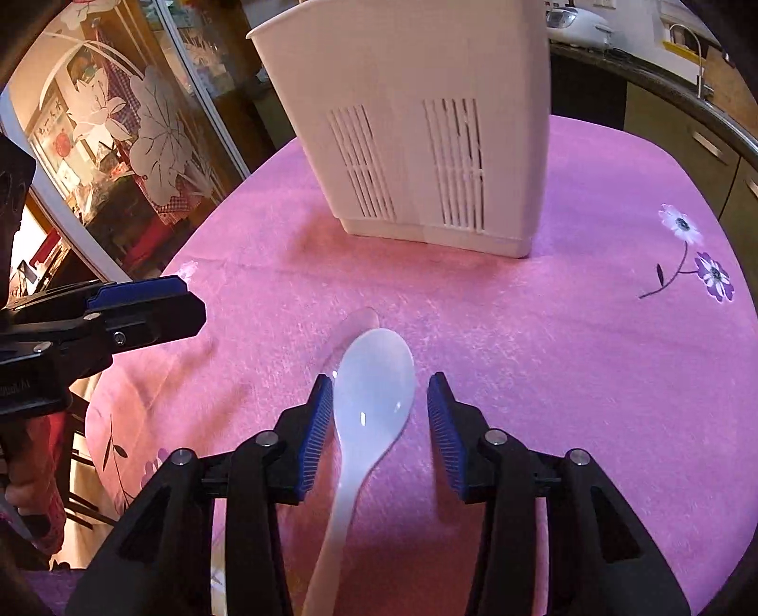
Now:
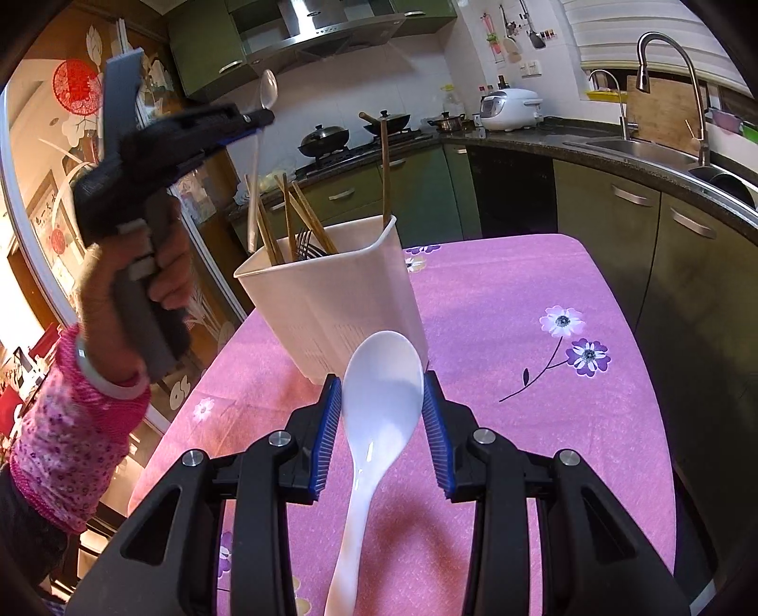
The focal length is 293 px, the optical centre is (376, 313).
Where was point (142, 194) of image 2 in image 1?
moved
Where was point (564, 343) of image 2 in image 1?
[691, 249]
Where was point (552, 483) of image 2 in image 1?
on the gripper
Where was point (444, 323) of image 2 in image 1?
hidden
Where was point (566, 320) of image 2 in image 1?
[686, 225]
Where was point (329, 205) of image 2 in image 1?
hidden
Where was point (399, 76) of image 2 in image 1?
out of view
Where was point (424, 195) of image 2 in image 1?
hidden
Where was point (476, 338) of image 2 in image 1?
[591, 207]
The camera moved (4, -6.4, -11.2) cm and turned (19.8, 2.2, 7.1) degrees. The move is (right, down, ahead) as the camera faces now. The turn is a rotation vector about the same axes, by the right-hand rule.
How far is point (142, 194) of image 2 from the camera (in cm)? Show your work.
Match in image 1: it moved, so can't triangulate
Depth by eye ≈ 11.1 cm
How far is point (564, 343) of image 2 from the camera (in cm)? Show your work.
Match in image 1: (691, 249)
Lens distortion: too large to triangulate
Depth by eye ≈ 25.5 cm
